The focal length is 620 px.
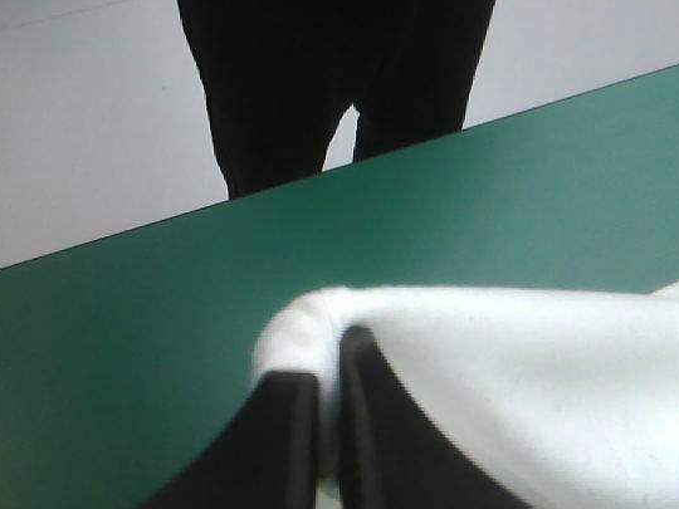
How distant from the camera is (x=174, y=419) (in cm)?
40.3

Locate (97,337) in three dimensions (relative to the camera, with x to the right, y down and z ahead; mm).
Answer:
(-168, 57, 436)

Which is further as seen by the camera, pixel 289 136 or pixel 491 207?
pixel 289 136

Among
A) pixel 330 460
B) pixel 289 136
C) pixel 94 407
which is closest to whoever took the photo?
pixel 330 460

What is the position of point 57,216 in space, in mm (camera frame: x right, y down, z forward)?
(-773, -104, 1697)

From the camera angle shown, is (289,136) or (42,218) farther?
(42,218)

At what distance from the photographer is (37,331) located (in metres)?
0.44

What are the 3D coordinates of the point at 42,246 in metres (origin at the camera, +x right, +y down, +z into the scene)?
(-0.783, -0.021, 1.639)

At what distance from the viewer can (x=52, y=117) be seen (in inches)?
75.53

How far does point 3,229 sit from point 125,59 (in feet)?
2.39

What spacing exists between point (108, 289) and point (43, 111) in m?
1.73

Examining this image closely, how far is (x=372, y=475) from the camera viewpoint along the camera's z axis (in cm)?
7.3

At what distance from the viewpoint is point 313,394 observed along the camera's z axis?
9.3 cm

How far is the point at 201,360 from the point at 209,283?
60 mm

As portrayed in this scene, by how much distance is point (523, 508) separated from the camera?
6.7 centimetres

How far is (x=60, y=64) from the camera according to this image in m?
2.06

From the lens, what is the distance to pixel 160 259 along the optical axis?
1.542 ft

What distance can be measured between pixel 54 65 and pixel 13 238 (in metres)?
0.72

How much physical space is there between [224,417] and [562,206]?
29.5 centimetres

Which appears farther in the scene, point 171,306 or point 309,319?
point 171,306

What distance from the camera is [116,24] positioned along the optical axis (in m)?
2.17

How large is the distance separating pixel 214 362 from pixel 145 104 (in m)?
1.70

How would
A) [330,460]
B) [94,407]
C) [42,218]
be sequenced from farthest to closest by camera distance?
[42,218]
[94,407]
[330,460]
